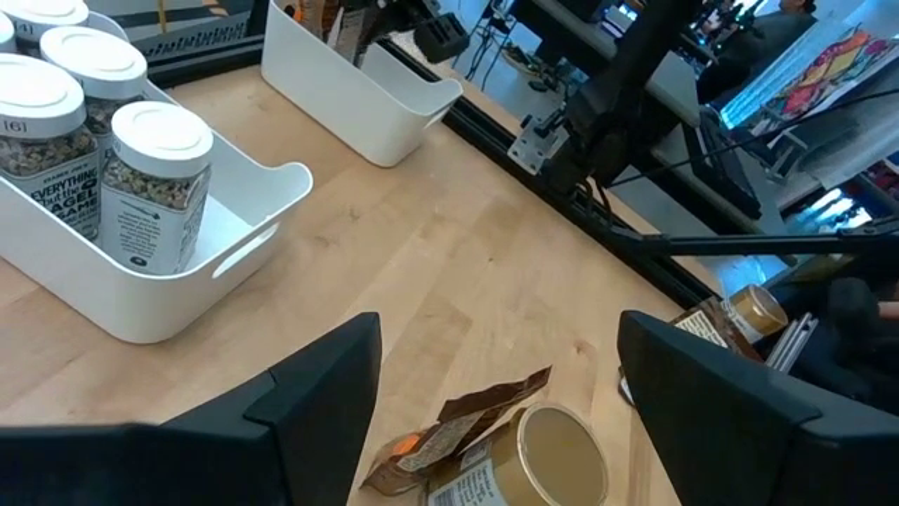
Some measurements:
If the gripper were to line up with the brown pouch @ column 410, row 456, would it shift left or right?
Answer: left
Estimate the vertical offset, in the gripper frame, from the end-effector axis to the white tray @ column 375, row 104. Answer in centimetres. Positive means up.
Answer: 4.4
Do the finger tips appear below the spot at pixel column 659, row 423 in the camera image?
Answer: Nope.
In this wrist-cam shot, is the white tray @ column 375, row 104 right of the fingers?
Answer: Nope.
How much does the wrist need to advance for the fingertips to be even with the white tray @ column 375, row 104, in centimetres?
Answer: 37.0
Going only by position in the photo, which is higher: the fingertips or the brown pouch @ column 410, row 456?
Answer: The fingertips.
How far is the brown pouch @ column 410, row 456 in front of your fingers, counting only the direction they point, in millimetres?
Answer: 93
